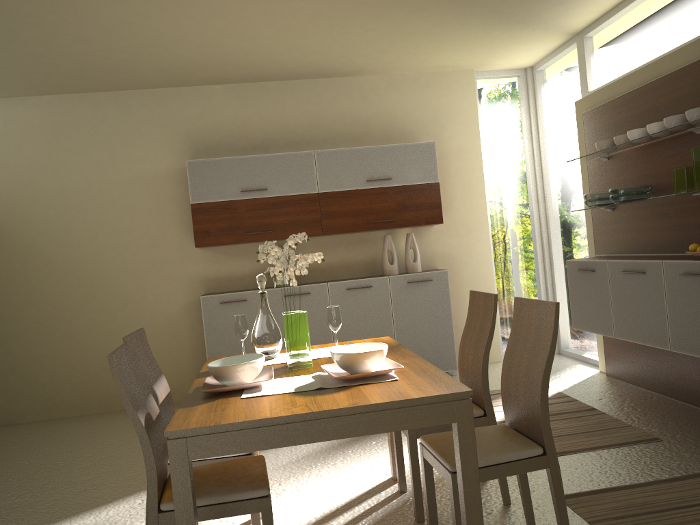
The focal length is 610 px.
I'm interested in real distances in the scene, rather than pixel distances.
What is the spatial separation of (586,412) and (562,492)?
208 centimetres

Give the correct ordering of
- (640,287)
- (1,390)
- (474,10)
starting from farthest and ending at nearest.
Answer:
(1,390) → (474,10) → (640,287)

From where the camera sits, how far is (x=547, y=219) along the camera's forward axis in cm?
628

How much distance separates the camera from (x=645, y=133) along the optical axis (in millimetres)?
4097

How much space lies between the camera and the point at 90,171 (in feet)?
18.5

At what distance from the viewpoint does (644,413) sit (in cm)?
408

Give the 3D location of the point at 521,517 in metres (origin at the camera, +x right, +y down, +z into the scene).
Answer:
(0.78, 1.17, 2.77)

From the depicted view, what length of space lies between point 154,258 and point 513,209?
365 centimetres

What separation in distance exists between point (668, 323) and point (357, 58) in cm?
336

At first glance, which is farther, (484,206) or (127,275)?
(484,206)

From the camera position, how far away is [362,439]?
4147 mm

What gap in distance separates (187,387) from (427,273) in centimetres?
253

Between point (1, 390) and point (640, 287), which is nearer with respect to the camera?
point (640, 287)

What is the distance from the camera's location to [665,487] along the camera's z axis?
2932 millimetres

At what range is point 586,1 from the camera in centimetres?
460

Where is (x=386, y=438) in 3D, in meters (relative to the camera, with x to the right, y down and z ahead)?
(0.25, 1.19, 4.11)

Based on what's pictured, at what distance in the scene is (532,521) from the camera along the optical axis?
8.69 feet

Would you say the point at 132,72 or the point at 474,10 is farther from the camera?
the point at 132,72

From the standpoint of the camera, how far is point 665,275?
3.76 metres

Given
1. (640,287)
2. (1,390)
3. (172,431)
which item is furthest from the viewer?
(1,390)

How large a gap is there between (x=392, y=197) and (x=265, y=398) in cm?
372

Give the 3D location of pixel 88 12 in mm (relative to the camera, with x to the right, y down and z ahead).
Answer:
(-1696, -1620, 3932)

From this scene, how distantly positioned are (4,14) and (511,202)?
185 inches
